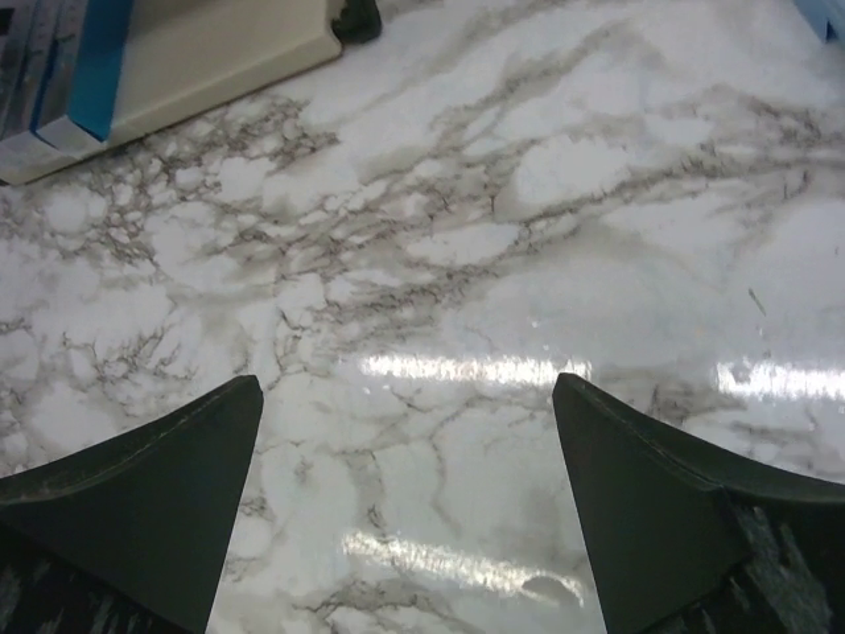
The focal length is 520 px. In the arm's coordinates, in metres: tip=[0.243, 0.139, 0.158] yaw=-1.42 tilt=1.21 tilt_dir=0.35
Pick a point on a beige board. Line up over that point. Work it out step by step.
Beige board: at (198, 53)
Going straight down, the gripper lands at: (543, 426)
Offset right in the picture ~ -0.268 m
Offset up in the picture ~ 0.330 m
Picture right, in the arm's axes = (cos(yaw), sin(yaw)) = (cos(-1.42), sin(-1.42)) = (0.150, -0.989)
Picture up, in the arm's axes = (-sin(yaw), cos(yaw)) = (0.989, 0.150)
Move = offset right * picture right + offset up * picture up = -0.268 * (0.150, -0.989) + 0.330 * (0.989, 0.150) = (0.286, 0.315) m
Goal = tip + move = (0.243, 0.139) + (0.286, 0.315) = (0.529, 0.454) m
Length of the move = sqrt(0.286**2 + 0.315**2) = 0.425 m
Lined up before moving (within 0.02 m)? 0.425 >= 0.02, so no
